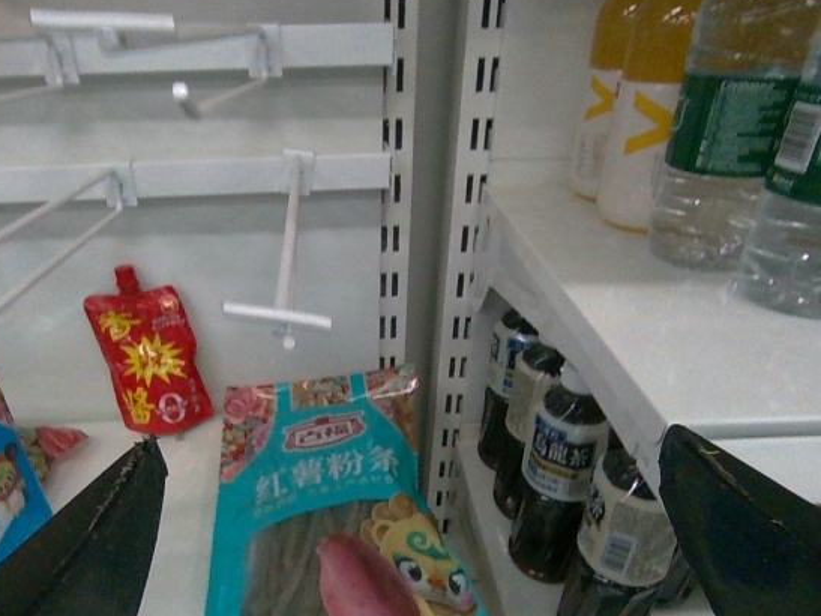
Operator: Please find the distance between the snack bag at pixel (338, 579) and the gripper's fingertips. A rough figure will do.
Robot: The distance from the fingertips to the snack bag at pixel (338, 579) is 0.34 m.
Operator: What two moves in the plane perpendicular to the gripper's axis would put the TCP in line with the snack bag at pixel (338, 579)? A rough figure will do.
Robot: To center the snack bag at pixel (338, 579) on the tool axis, the gripper moves 0.02 m left and 0.29 m down.
